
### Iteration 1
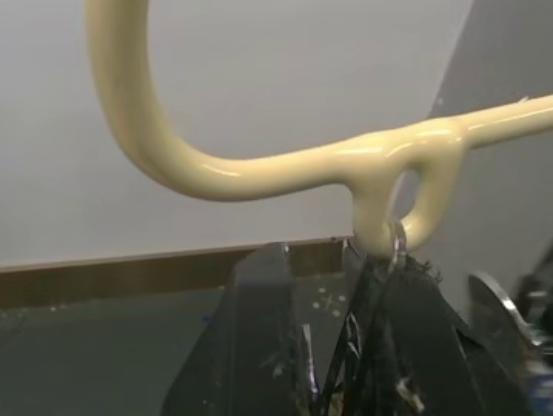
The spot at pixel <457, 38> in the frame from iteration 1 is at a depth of 37.7 inches.
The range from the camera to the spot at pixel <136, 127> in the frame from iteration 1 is 2.6 inches.

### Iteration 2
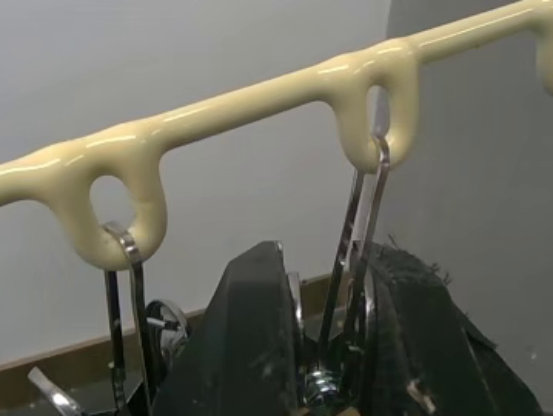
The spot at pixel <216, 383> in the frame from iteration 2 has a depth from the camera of 2.6 inches.

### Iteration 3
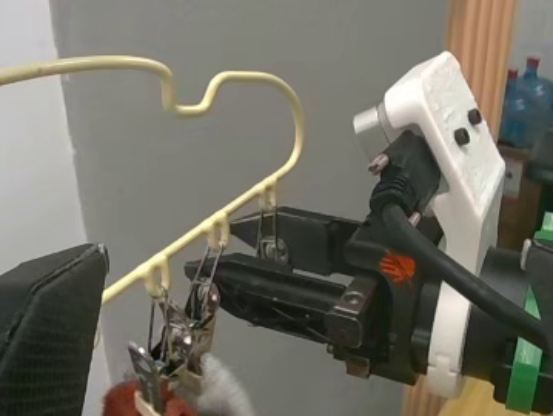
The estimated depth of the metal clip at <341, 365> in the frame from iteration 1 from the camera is 3.2 inches.
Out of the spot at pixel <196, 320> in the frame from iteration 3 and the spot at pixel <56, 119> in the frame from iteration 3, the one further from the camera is the spot at pixel <56, 119> in the frame from iteration 3.
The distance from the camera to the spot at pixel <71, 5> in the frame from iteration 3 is 34.1 inches.
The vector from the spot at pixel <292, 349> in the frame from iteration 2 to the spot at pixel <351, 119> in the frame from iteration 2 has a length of 1.7 inches.
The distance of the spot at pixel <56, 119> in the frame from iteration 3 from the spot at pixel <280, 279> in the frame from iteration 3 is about 32.6 inches.
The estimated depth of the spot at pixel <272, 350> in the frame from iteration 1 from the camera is 2.7 inches.
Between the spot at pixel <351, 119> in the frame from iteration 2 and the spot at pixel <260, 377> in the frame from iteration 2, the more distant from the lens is the spot at pixel <351, 119> in the frame from iteration 2.
